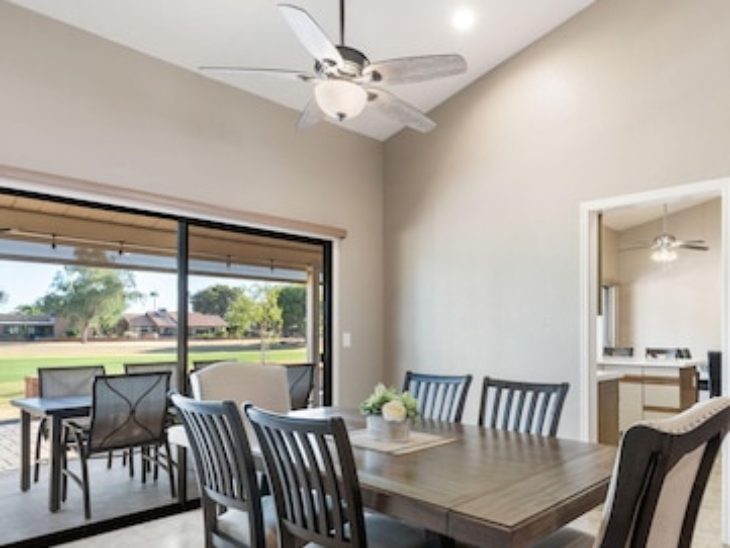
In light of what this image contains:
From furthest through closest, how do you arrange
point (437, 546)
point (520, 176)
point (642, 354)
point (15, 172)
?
point (642, 354) > point (520, 176) > point (15, 172) > point (437, 546)

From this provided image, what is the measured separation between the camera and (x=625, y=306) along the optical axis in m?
7.99

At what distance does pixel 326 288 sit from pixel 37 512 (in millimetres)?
2497

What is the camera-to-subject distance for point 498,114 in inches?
165

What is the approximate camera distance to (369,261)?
16.5 ft

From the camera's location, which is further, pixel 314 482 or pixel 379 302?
pixel 379 302

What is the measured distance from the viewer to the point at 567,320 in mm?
3601

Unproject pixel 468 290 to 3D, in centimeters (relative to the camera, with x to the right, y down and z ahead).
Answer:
(84, 14, 430)

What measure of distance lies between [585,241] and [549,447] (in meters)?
1.84

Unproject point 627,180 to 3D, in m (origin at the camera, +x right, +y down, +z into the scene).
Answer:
(1.69, -0.59, 3.34)

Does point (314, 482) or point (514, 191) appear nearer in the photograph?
point (314, 482)

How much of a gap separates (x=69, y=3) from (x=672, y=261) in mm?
7361

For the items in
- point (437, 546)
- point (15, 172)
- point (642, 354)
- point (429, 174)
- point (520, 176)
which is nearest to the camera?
point (437, 546)

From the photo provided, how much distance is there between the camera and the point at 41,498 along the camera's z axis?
13.1ft

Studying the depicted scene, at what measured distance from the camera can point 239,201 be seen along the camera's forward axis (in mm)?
4216

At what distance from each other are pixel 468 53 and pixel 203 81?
6.07 feet

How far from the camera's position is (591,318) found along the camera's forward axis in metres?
3.50

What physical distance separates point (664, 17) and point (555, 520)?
320 cm

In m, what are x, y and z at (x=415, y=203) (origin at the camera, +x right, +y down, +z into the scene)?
(0.48, -0.60, 4.83)

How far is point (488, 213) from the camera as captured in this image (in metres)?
4.21

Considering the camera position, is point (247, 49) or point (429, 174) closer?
point (247, 49)

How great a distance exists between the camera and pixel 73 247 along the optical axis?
3855 mm

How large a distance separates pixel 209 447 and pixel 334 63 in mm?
1651
